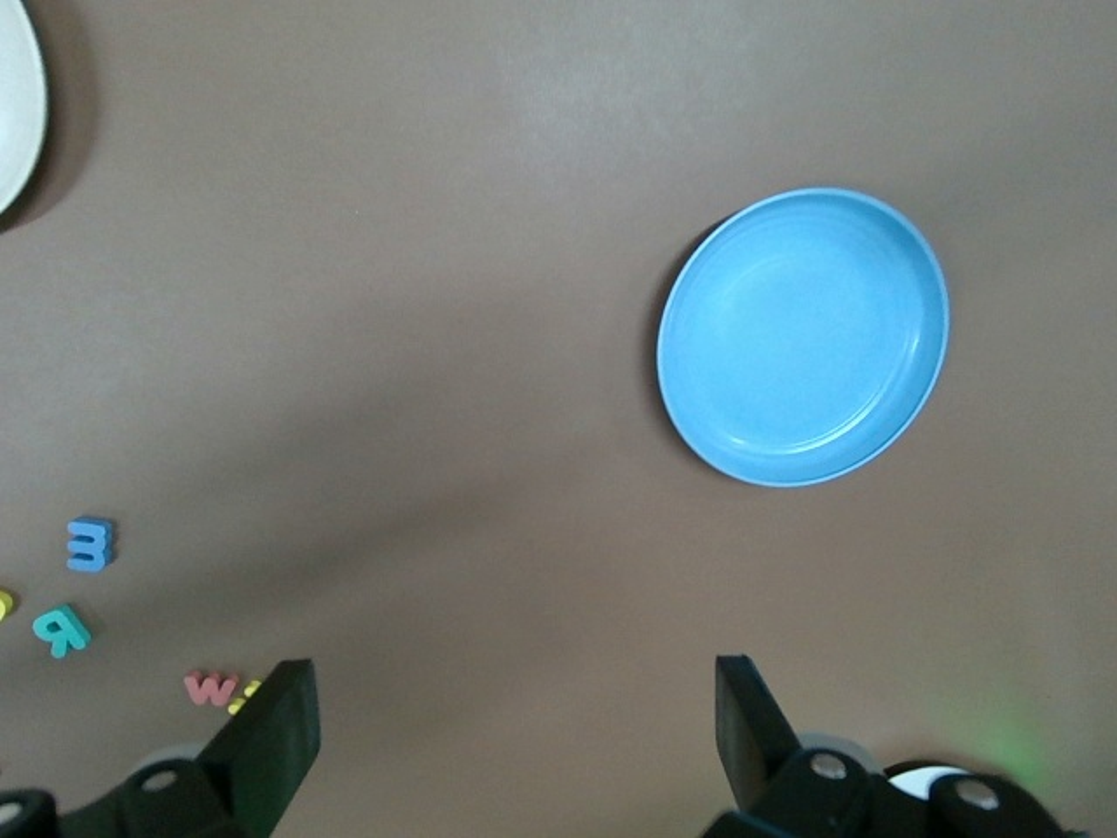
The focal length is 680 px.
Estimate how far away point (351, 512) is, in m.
0.471
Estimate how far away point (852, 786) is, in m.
0.099
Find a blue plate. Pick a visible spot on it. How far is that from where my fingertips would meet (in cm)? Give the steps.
Where the fingertips would meet: at (517, 667), depth: about 16.4 cm
Blue plate: at (805, 327), depth: about 45.9 cm
Ahead = object depth - fingertip depth = 45.9 - 16.4 = 29.5 cm
Right of the fingertips: about 17.6 cm
Down from the fingertips: about -12.4 cm
Distance = sqrt(ahead^2 + right^2 + down^2) = sqrt(29.5^2 + 17.6^2 + (-12.4)^2) = 36.5 cm
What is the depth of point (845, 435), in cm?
47.9
